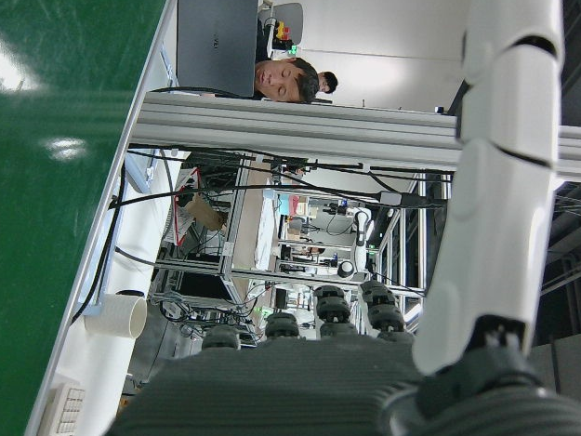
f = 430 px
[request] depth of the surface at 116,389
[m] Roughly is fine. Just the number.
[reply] 1.02
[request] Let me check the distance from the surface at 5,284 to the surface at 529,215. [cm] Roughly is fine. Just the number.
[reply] 25
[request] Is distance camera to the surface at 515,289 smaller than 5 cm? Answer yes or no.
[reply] No
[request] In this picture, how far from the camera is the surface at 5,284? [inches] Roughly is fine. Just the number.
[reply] 9
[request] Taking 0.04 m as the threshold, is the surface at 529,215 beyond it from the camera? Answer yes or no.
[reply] Yes
